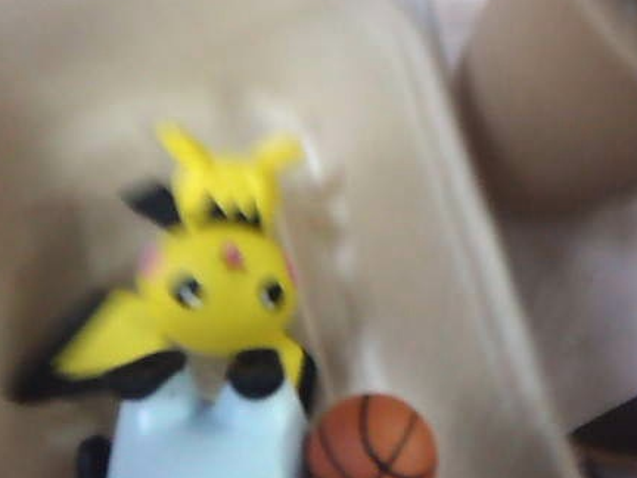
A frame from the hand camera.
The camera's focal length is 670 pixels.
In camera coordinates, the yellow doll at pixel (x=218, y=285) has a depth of 14.1 centimetres.
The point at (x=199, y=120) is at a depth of 17.5 centimetres.
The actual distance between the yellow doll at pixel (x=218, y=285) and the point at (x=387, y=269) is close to 4.1 centimetres.
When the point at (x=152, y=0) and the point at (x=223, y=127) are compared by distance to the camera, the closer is the point at (x=152, y=0).
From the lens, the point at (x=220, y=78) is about 17.2 centimetres away.
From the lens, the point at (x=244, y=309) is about 14.2 centimetres away.
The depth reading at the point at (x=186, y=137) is 15.3 centimetres.
